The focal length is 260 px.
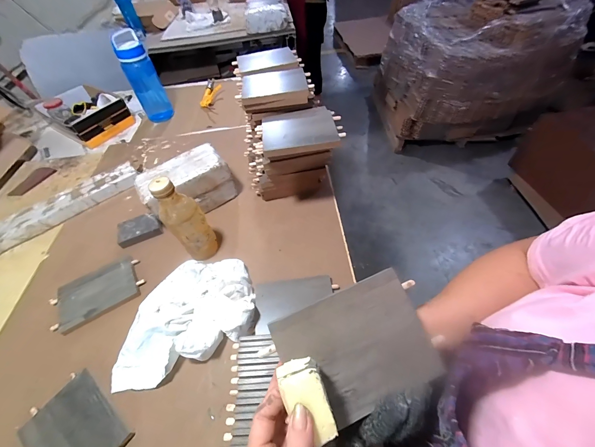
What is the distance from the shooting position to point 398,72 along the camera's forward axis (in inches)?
84.01

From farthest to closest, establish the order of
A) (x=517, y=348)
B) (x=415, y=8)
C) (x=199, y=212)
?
(x=415, y=8), (x=199, y=212), (x=517, y=348)

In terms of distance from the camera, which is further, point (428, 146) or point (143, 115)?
point (428, 146)

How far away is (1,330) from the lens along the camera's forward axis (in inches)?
21.29

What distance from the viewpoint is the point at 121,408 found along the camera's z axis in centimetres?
43.0

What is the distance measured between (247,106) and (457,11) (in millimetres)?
2413

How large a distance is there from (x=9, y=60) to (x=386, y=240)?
2.147m

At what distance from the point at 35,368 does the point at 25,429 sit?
97 millimetres

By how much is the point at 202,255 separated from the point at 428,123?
6.502 ft

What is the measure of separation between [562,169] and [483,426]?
2.076m

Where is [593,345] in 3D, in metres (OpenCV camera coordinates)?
(0.193, 0.079, 0.169)

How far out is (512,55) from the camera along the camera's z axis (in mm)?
1542

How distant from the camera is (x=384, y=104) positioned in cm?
245.6

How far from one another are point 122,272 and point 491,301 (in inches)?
26.68

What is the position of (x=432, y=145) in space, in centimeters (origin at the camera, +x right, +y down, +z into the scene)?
(115.9, -66.6, 221.8)

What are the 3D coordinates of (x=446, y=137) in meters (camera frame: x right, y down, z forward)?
(1.182, -0.684, 2.058)

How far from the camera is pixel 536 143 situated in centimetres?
163.6

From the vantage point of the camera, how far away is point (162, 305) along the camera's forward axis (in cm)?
51.9

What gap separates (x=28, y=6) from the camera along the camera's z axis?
160.0 centimetres

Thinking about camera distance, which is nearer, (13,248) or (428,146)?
(13,248)

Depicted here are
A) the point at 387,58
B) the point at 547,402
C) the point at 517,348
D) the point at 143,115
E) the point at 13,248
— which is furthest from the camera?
the point at 387,58

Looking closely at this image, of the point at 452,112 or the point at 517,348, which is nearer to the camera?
the point at 517,348

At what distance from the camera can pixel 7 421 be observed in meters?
0.437
